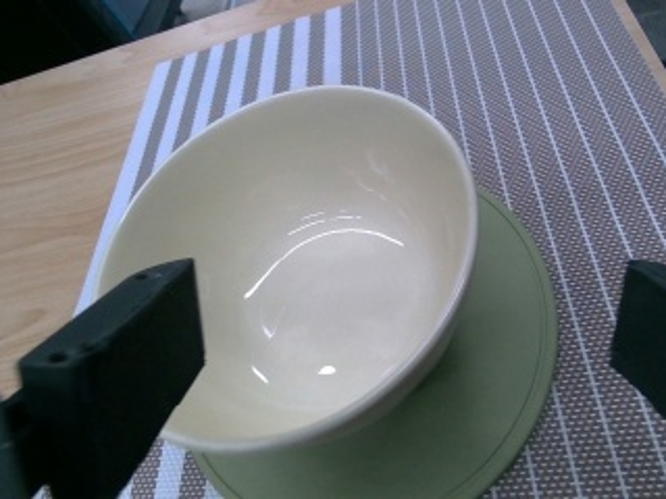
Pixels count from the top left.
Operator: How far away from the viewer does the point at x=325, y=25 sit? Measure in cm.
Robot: 30.8cm.
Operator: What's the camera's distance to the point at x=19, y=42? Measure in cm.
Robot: 125.0cm.
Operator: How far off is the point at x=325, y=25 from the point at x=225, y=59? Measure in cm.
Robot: 7.6cm.
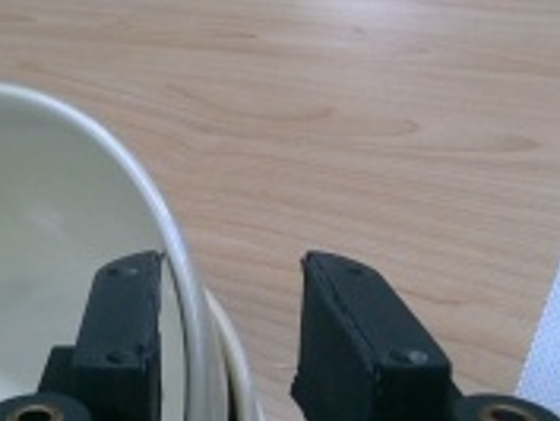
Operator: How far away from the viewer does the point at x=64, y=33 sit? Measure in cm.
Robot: 45.5cm.
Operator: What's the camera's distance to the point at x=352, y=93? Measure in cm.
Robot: 35.3cm.
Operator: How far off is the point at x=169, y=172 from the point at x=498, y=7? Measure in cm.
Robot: 20.0cm.
